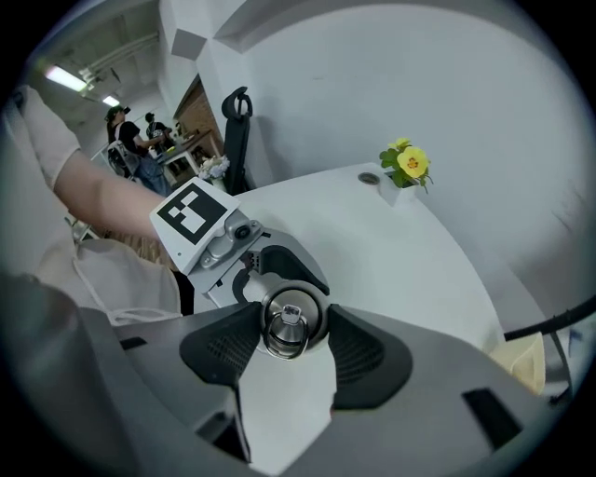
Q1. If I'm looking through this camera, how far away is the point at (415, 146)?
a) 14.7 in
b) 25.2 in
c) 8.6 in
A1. a)

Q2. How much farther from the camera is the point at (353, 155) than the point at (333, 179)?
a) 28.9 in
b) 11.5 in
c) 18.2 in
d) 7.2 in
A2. d)

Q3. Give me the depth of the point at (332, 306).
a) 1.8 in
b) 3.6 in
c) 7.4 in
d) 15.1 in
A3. b)

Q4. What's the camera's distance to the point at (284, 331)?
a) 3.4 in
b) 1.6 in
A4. a)

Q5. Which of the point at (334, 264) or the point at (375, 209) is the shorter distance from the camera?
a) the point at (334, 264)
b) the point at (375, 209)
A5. a)

